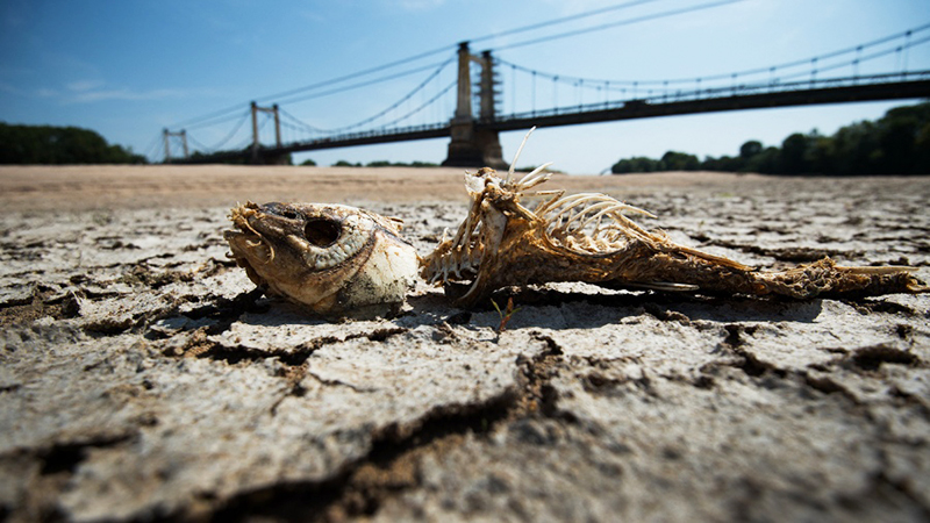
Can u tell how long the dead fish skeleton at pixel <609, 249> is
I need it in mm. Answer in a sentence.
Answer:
Based on the photo, the length of the dead fish skeleton at pixel <609, 249> is estimated at 246 millimeters.
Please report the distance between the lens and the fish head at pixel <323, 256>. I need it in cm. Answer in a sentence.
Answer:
Relative to the camera, the fish head at pixel <323, 256> sits at a depth of 26.1 centimeters.
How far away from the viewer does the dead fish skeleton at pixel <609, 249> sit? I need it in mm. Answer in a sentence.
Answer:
The estimated depth of the dead fish skeleton at pixel <609, 249> from the camera is 285 millimeters.
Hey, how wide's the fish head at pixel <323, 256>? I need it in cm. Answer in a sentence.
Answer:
The breadth of the fish head at pixel <323, 256> is about 5.3 centimeters.
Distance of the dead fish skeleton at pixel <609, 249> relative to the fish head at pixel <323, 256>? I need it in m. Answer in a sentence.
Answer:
The distance of the fish head at pixel <323, 256> from the dead fish skeleton at pixel <609, 249> is about 0.146 meters.
